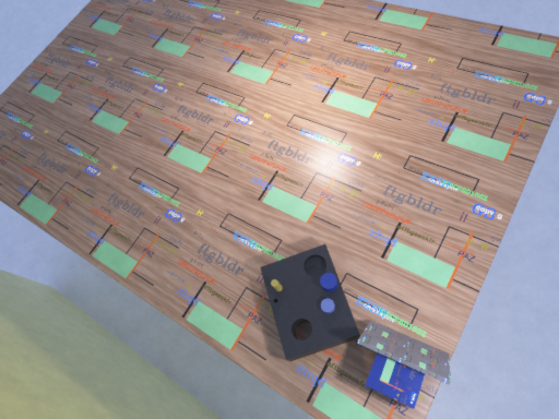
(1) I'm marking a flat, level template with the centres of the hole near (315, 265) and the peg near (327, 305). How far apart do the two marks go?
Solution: 9.9 cm
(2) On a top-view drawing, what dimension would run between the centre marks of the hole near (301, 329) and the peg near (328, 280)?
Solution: 11.8 cm
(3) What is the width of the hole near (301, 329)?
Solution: 4.6 cm
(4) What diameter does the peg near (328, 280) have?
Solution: 3.7 cm
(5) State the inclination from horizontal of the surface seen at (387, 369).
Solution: 0 deg
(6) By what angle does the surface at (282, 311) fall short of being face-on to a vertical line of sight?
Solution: 0 deg
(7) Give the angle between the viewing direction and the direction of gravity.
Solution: 28 deg
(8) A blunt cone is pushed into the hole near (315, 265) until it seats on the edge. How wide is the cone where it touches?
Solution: 5.3 cm
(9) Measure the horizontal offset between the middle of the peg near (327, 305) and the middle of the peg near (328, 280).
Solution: 5.1 cm
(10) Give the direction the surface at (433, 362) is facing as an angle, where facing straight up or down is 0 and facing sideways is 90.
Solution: 64 deg
